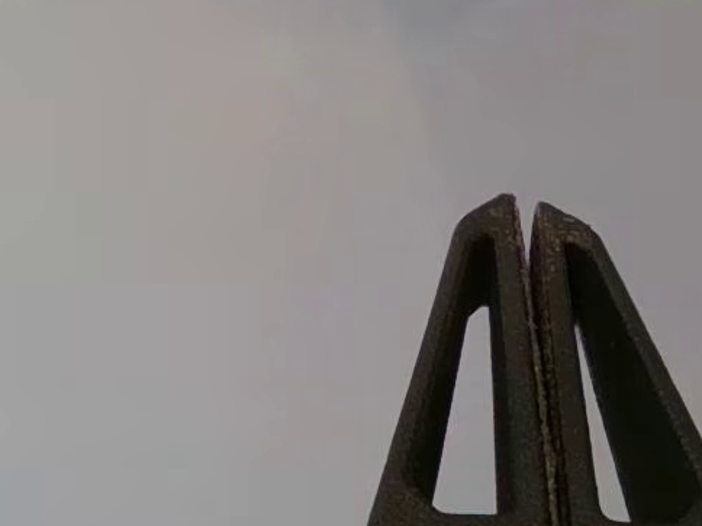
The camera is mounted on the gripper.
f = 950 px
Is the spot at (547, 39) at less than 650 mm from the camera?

Yep

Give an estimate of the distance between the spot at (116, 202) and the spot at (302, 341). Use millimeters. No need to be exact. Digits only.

101

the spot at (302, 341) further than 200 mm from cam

Yep

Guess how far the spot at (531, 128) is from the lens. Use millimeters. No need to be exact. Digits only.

356

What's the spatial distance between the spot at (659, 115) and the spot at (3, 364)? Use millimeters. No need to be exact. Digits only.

286

